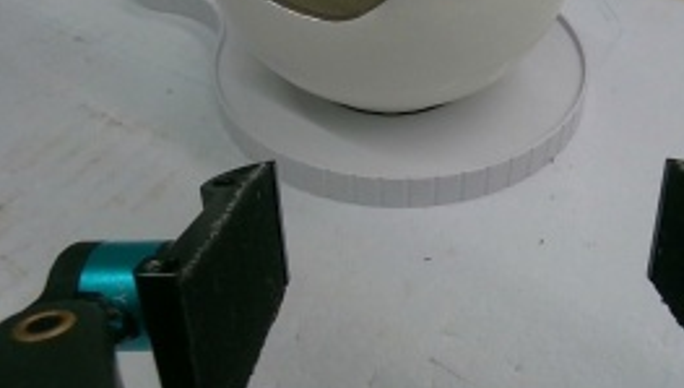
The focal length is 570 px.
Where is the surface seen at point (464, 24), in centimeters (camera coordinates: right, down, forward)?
(3.8, -5.2, 17.2)

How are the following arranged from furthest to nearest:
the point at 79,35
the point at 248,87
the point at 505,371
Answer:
the point at 79,35
the point at 248,87
the point at 505,371

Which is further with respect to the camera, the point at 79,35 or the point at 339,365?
the point at 79,35

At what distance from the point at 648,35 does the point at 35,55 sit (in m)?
0.305

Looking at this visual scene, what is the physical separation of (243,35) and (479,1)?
84 millimetres

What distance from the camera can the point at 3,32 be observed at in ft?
1.026

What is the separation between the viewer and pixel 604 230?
196 mm

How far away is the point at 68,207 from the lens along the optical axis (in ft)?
0.740

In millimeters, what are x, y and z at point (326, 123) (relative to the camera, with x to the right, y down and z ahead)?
(-5, -27, 229)

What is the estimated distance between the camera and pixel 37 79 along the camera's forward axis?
0.929ft

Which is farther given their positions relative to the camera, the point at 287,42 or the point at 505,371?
the point at 287,42

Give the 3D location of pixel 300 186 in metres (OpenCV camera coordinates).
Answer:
(-0.015, -0.003, 0.221)

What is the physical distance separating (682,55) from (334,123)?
181 millimetres

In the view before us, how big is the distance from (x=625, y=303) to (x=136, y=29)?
26.5 centimetres

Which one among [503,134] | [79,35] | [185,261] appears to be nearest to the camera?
[185,261]

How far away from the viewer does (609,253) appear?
19.0 centimetres

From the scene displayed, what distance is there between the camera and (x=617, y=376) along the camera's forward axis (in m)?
0.159

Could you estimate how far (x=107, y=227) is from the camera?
0.713 ft

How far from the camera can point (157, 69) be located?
283 millimetres

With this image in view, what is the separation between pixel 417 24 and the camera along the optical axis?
6.68 inches

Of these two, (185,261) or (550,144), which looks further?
(550,144)

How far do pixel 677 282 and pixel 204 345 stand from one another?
0.080 m
